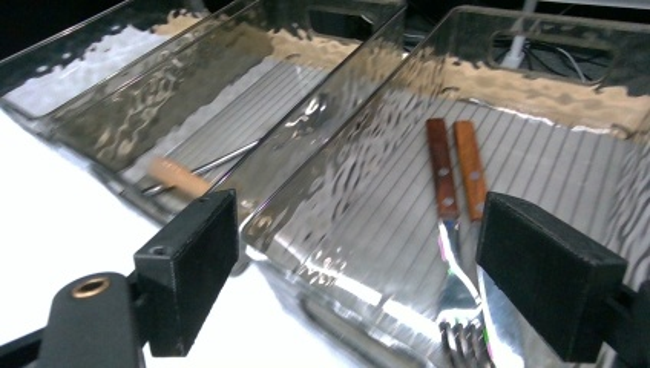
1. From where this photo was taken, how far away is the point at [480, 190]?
22.7 cm.
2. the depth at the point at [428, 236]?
22.0 cm.
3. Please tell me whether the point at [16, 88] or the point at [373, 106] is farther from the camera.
The point at [16, 88].
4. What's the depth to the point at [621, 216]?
19.1 cm.
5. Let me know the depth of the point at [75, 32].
36.8 cm.
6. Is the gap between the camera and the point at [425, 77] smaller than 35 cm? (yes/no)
Yes.
